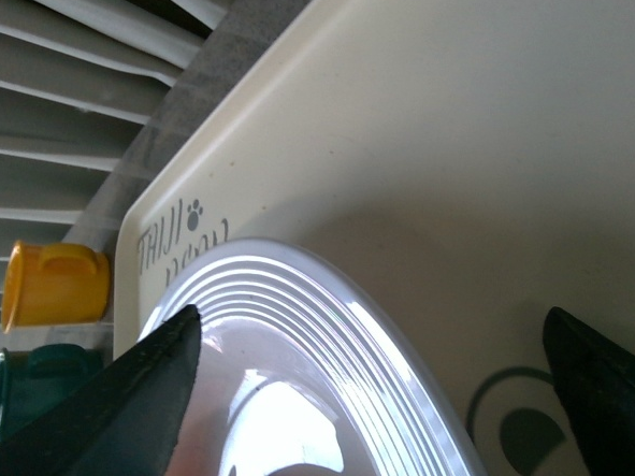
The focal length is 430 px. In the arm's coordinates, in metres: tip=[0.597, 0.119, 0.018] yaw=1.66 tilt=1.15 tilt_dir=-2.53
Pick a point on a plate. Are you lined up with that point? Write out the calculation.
Plate: at (292, 417)
Where the gripper would land, going straight down: (371, 318)
Offset right in the image ≈ -0.071 m
Offset up in the image ≈ -0.025 m
Image right, in the arm's axes = (cos(yaw), sin(yaw)) = (cos(1.66), sin(1.66)) = (-0.089, 0.996)
Image up, in the arm's axes = (-sin(yaw), cos(yaw)) = (-0.996, -0.089)
Move = offset right × image right + offset up × image up = -0.071 × (-0.089, 0.996) + (-0.025) × (-0.996, -0.089) = (0.031, -0.068) m
New position = tip + move = (0.597, 0.119) + (0.031, -0.068) = (0.628, 0.051) m
Distance to move = √(0.031² + (-0.068)²) = 0.075 m
Lined up (within 0.02 m)? 0.075 ≥ 0.02, so no
